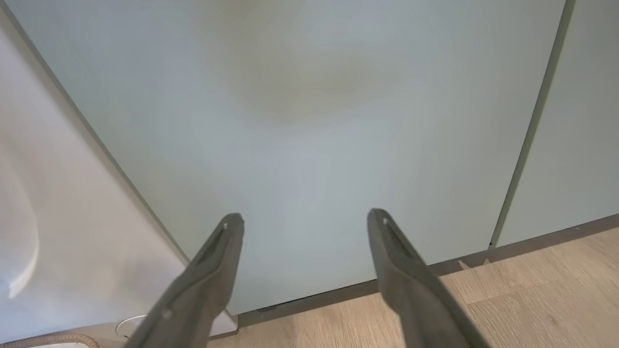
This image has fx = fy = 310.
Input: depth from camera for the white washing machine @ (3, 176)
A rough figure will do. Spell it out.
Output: twenty-seven centimetres
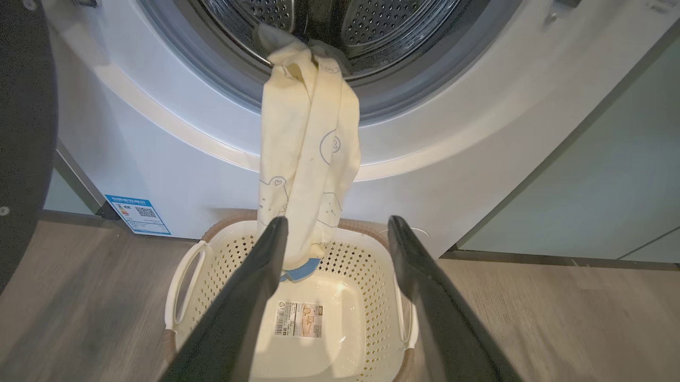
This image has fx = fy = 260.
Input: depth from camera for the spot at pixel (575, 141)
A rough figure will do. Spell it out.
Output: twenty-nine centimetres
